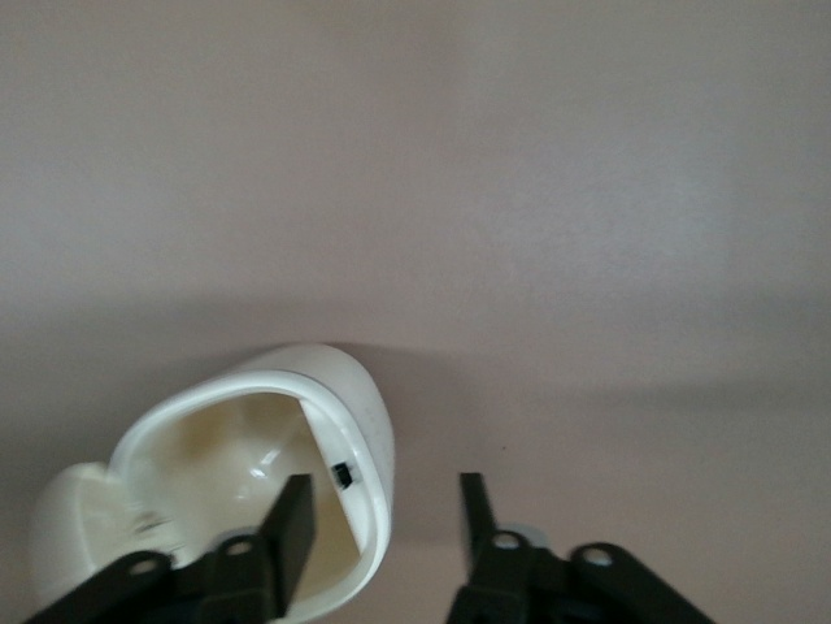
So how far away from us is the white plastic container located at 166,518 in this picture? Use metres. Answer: 0.268
